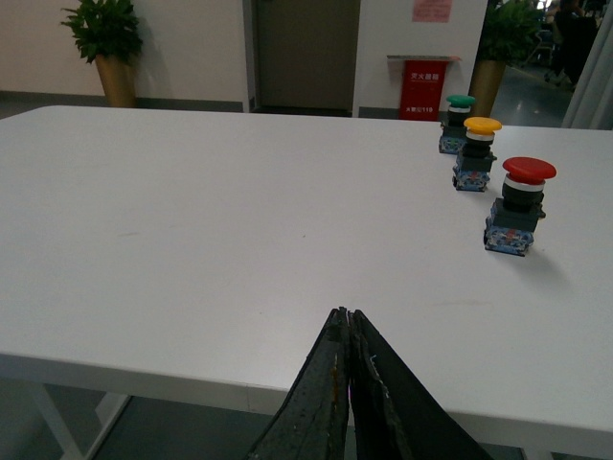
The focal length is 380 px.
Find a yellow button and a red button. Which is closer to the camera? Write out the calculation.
Yellow button: at (480, 125), depth ≈ 39.2 cm
Red button: at (527, 170), depth ≈ 27.5 cm
Comparison: 27.5 < 39.2
Answer: red button
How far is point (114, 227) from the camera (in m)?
0.35
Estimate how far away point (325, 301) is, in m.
0.27
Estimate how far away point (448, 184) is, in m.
0.44
